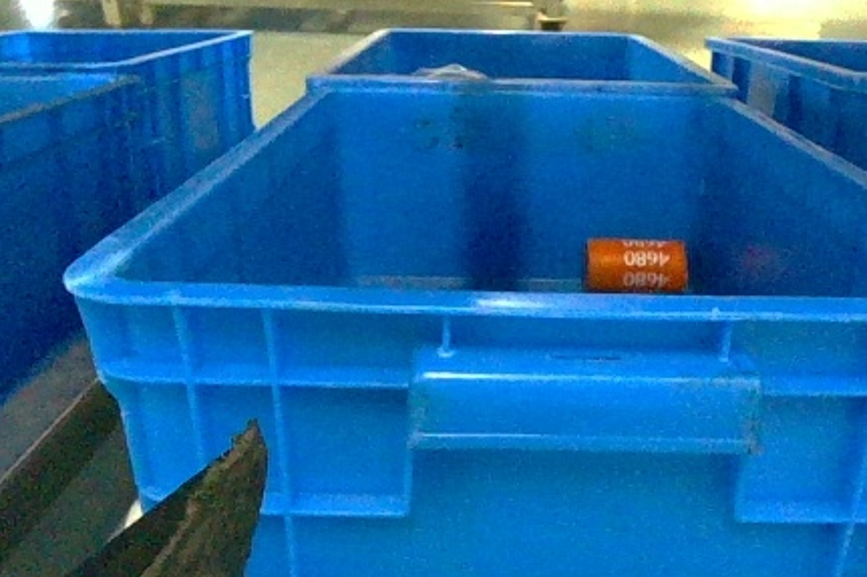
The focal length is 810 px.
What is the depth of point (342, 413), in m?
0.251
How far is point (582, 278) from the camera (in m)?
0.663
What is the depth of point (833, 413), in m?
0.254
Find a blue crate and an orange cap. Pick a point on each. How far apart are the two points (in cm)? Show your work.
Blue crate: pixel (827, 91), depth ≈ 71.0 cm
Orange cap: pixel (618, 264), depth ≈ 62.5 cm
Difference across the image ≈ 25.2 cm
Depth difference = 71.0 - 62.5 = 8.5 cm
Straight-line distance = sqrt(difference across the image^2 + depth difference^2) = sqrt(25.2^2 + 8.5^2) = 26.6 cm
